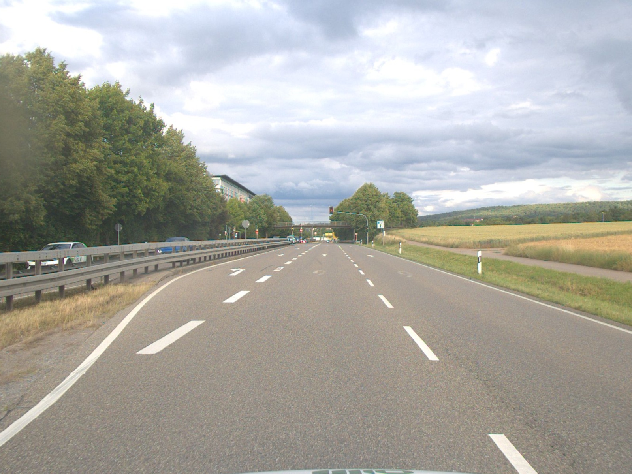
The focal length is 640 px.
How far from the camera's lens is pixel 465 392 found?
20.6 feet

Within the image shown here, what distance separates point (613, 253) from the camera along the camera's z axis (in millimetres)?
32521

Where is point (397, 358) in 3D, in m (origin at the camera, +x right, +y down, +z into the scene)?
(1.02, 1.45, 7.94)

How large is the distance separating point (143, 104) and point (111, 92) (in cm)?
690

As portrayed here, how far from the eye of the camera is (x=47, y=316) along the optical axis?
11.7 meters

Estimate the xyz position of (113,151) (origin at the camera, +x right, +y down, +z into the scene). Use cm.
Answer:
(-1639, -654, 5182)

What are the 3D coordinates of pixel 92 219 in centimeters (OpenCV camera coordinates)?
(-1595, -116, 4583)

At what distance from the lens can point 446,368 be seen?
293 inches

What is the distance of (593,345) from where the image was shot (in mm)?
9066

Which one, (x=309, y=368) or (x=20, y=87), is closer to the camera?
(x=309, y=368)

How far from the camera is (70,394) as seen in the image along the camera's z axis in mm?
6143

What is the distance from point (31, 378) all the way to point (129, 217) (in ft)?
165

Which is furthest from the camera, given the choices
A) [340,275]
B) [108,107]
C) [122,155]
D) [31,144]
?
[122,155]

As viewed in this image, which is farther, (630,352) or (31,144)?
(31,144)

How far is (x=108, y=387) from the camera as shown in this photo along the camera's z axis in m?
6.41

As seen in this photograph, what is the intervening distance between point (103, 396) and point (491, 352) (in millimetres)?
4896

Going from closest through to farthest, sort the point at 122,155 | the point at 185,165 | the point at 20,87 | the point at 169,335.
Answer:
the point at 169,335, the point at 20,87, the point at 122,155, the point at 185,165

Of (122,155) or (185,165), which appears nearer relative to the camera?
(122,155)

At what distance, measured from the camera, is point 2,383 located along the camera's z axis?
22.0 feet

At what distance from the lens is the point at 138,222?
60820 mm

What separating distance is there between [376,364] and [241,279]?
14.9 m

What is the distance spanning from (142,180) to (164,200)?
10479 millimetres

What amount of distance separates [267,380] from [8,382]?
2700 mm
